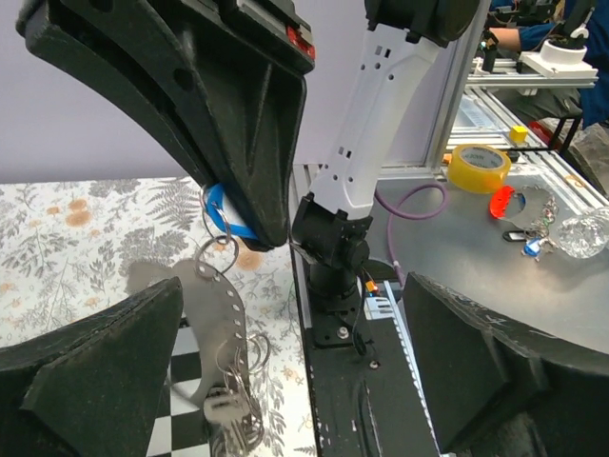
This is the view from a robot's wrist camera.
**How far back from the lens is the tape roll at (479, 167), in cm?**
76.6 centimetres

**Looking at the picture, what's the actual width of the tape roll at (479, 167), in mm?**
99 millimetres

